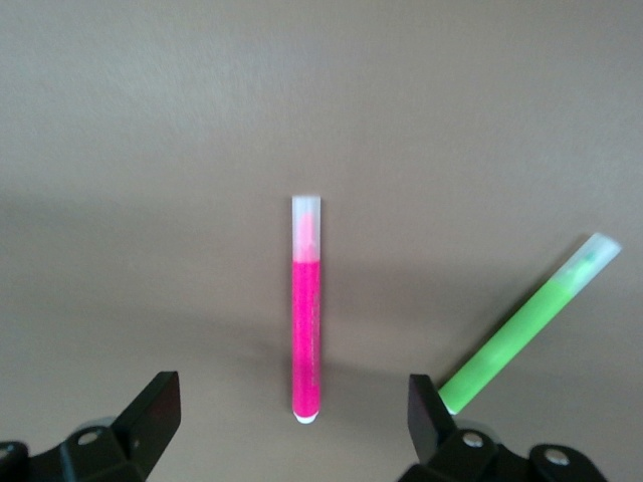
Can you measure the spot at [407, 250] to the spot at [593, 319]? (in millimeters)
A straight line from the spot at [407, 250] to the spot at [593, 319] would be 115 millimeters long.
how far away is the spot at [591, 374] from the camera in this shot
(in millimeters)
Seen from the camera, the spot at [591, 374] lies at a depth of 227 millimeters.
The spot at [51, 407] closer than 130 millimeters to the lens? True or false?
False.
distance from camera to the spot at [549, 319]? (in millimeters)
Looking through the camera, the spot at [549, 319] is about 215 millimeters away.
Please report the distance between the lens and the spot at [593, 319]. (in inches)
From where the picture was taken, the spot at [593, 319] is about 8.7 inches away.
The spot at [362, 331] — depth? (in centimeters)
Relative to the camera, the spot at [362, 331] sits at a depth of 22.8 centimeters.
